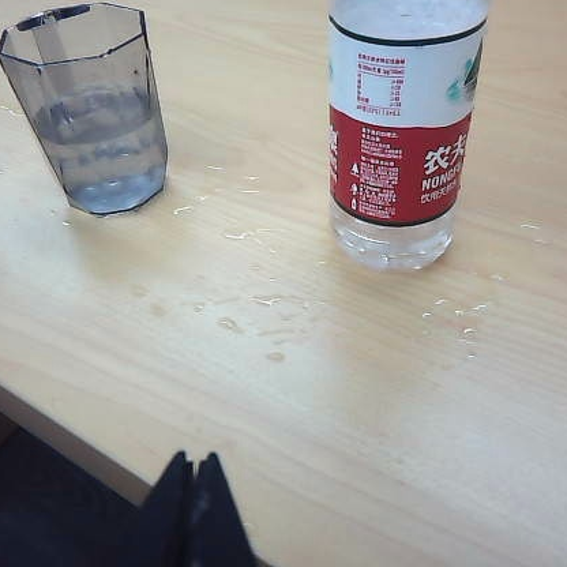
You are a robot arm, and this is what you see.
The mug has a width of 7.1 cm.
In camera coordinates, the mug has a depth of 33.2 cm.
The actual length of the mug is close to 12.3 cm.
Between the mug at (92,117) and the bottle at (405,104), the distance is 17.1 cm.
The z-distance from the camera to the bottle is 24.5 cm.
